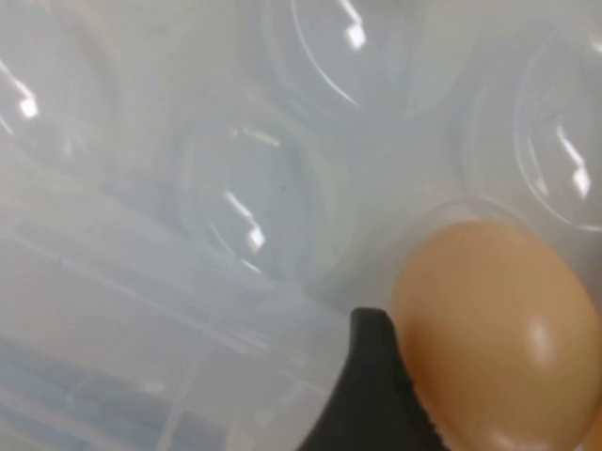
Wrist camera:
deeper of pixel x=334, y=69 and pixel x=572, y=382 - pixel x=334, y=69
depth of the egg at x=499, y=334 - 11.1 cm
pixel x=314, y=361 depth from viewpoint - 17.3 cm
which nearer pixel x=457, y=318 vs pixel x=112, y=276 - pixel x=457, y=318
